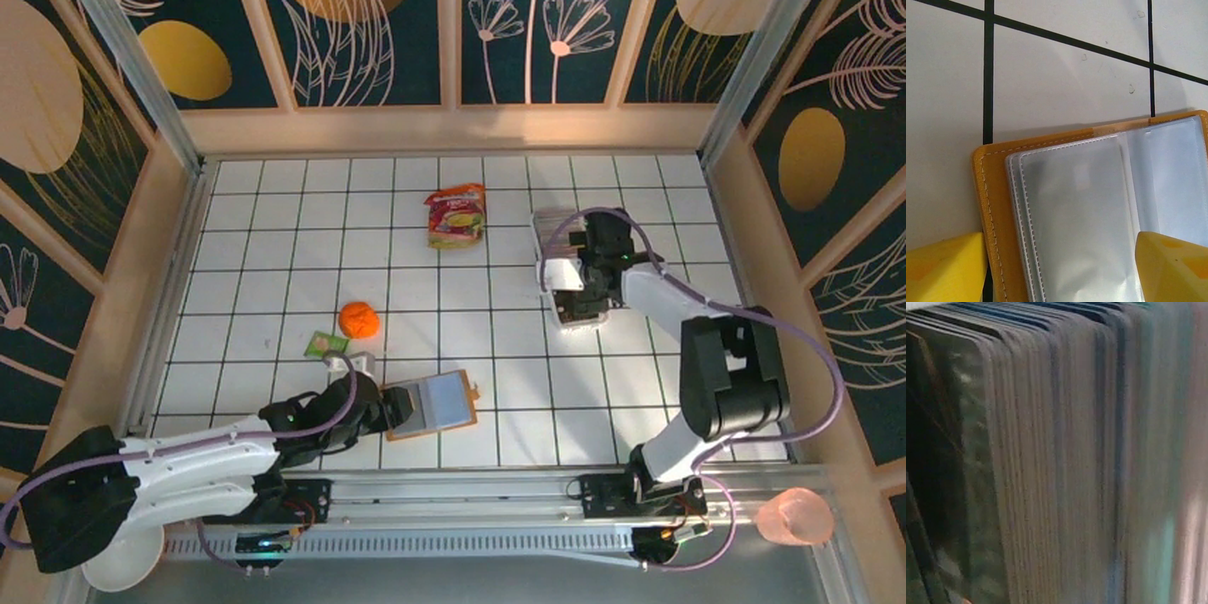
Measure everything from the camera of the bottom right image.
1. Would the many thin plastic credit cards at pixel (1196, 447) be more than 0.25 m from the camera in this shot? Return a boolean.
False
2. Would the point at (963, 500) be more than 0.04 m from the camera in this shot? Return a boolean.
True
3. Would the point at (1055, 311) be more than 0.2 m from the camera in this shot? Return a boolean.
False
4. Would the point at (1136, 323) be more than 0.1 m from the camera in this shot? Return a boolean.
False
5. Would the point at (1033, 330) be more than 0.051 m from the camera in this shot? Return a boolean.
True
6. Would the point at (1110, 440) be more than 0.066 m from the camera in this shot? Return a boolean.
True
